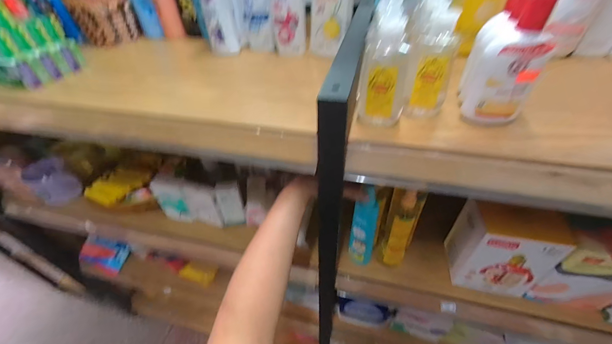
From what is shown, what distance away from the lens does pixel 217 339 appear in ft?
0.833

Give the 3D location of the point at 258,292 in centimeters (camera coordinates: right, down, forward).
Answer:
(-4.8, 12.4, 27.5)

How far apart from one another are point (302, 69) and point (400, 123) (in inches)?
8.76

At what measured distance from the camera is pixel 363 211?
44.2 centimetres

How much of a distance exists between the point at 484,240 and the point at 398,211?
131 mm

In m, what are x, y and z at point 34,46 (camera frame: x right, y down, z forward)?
(-0.458, -0.212, 0.451)

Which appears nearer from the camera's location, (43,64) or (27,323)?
(43,64)

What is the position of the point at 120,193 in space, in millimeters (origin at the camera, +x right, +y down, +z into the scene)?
(-444, 52, 638)

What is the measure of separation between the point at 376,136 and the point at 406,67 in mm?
86

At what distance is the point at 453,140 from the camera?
303mm

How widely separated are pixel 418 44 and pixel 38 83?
58.5cm

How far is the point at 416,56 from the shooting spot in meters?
0.294

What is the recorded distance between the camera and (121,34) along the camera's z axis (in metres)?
0.579

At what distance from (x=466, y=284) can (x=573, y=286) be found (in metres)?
0.156

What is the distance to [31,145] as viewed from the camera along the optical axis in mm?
706

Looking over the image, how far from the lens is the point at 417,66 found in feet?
0.975

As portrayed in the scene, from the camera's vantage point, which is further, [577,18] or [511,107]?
[577,18]

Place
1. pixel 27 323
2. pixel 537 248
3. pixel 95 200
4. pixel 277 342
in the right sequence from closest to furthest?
1. pixel 537 248
2. pixel 95 200
3. pixel 277 342
4. pixel 27 323

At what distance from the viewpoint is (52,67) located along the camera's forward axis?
0.457m

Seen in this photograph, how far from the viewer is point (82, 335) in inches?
46.60

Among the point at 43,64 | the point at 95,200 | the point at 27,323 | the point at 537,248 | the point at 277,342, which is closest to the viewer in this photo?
the point at 537,248

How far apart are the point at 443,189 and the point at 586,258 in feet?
0.900
